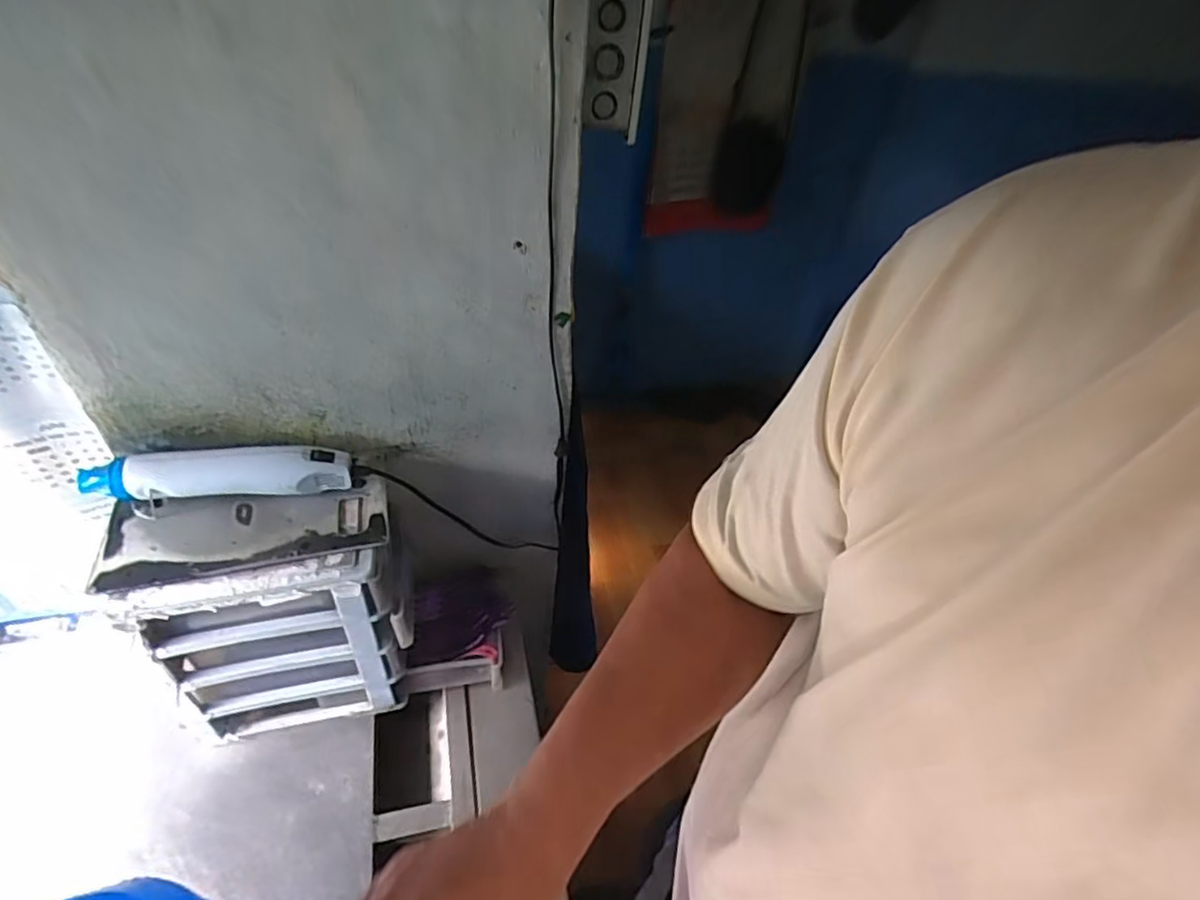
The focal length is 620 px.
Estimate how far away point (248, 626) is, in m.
0.58
